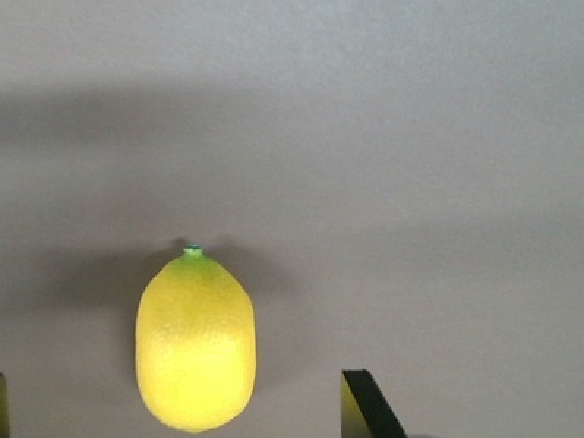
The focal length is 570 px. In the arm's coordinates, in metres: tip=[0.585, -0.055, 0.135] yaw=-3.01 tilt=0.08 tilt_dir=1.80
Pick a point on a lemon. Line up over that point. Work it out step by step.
Lemon: pixel (195, 330)
Spot straight below the gripper: (186, 255)
Error right in the picture ~ 0.004 m
Error up in the picture ~ -0.023 m
Picture right, in the arm's axes = (cos(yaw), sin(yaw)) = (cos(-3.01), sin(-3.01)) = (-0.991, -0.131)
Picture up, in the arm's axes = (-sin(yaw), cos(yaw)) = (0.131, -0.991)
Move = error right * picture right + error up * picture up = 0.004 * (-0.991, -0.131) + (-0.023) * (0.131, -0.991) = (-0.007, 0.022) m
Target = tip + move = (0.585, -0.055) + (-0.007, 0.022) = (0.578, -0.033) m
Distance to move = sqrt((-0.007)**2 + 0.022**2) = 0.023 m
Lined up before moving (within 0.02 m)? 0.023 >= 0.02, so no
